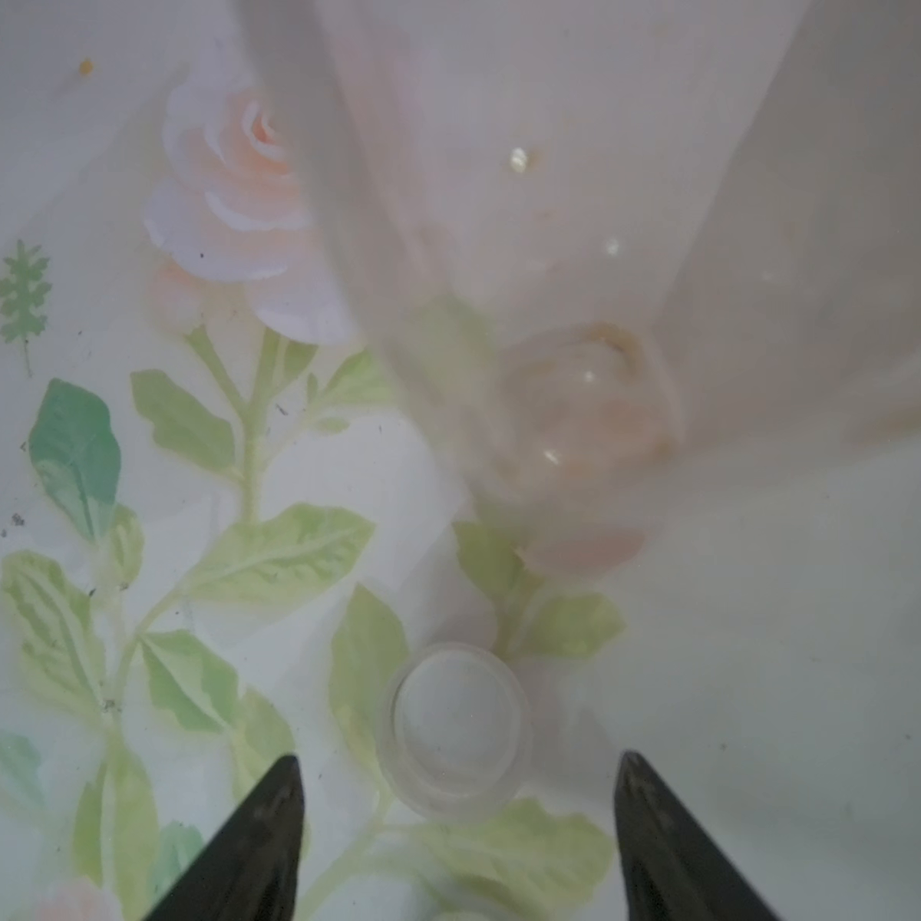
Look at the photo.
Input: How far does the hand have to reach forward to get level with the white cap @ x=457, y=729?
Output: About 37 millimeters.
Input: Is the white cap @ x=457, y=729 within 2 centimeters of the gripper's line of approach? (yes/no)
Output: No.
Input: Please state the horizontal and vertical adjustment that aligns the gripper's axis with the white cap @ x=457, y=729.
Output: 1 millimeter to the left, then 34 millimeters down.
